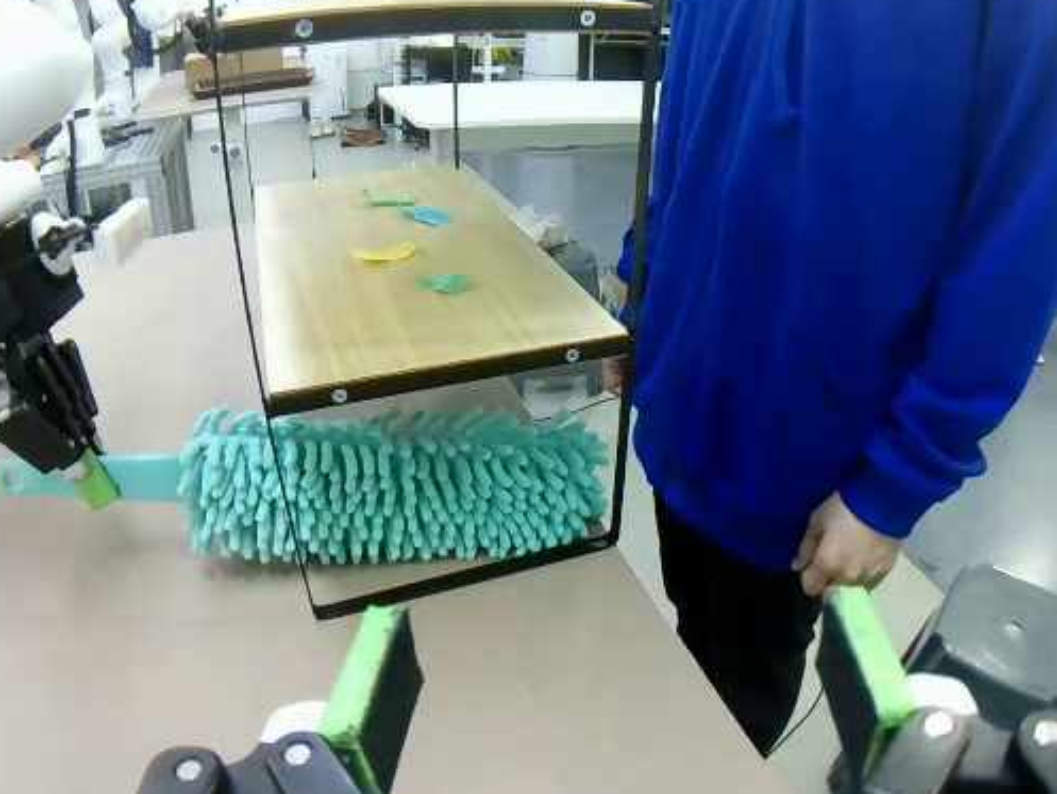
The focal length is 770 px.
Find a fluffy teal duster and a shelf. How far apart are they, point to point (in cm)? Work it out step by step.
Fluffy teal duster: pixel (405, 484), depth ≈ 47.5 cm
Shelf: pixel (341, 322), depth ≈ 43.2 cm
Difference in the image plane ≈ 10.3 cm
Depth difference = 47.5 − 43.2 = 4.3 cm
Straight-line distance = √(difference in the image plane² + depth difference²) = √(10.3² + 4.3²) = 11.2 cm
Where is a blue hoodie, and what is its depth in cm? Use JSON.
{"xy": [883, 186], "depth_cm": 44.0}
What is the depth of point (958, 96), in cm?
39.8
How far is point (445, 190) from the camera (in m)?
0.662
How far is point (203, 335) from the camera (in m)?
0.749
